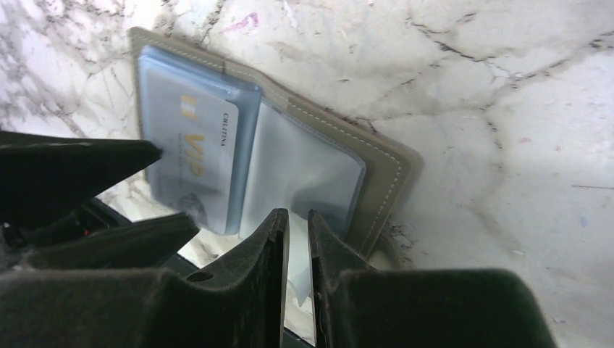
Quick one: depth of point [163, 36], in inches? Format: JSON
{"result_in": 7.1}
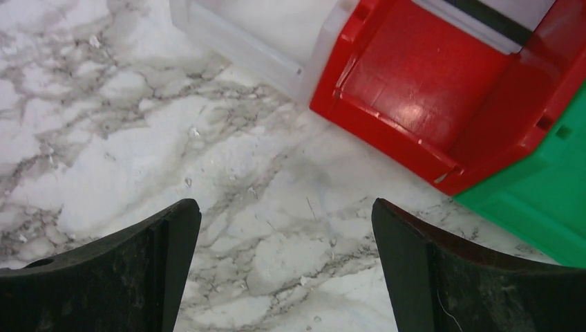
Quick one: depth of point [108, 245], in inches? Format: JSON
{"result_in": 3.4}
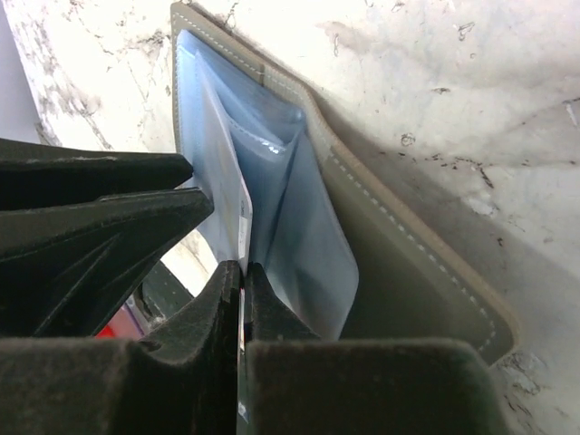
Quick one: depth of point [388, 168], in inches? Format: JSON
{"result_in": 4.3}
